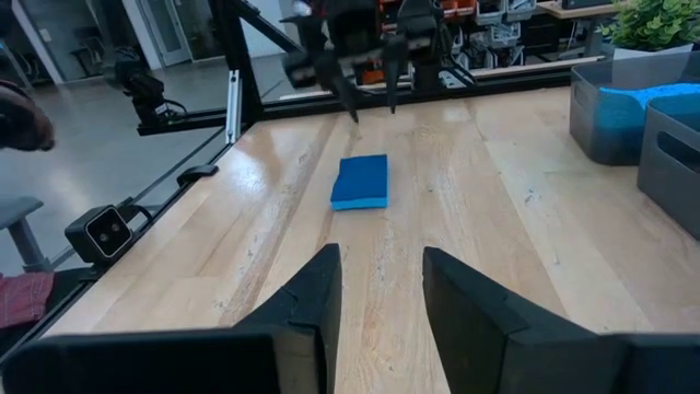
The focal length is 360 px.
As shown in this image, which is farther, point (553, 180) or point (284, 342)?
point (553, 180)

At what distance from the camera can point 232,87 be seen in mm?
683

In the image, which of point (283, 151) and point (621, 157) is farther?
point (283, 151)

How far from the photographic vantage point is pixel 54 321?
1.051 ft

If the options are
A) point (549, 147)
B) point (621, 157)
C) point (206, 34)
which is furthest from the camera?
point (206, 34)

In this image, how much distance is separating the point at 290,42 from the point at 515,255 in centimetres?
54.5

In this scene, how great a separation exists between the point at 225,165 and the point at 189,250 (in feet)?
0.710

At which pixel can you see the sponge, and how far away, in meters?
(363, 182), 0.423 meters

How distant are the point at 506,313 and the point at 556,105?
60.8 cm

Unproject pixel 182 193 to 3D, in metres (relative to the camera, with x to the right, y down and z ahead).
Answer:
(-0.243, -0.007, 0.509)

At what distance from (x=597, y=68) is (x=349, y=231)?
36.7 centimetres

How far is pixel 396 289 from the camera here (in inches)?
11.30

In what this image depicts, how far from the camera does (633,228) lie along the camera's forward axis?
0.303 metres

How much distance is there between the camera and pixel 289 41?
647 millimetres

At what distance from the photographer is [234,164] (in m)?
0.565

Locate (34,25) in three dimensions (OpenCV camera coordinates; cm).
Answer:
(-391.2, -213.3, 434.3)

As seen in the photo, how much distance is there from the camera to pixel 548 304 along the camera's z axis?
0.823 feet

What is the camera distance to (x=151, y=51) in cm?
498.1
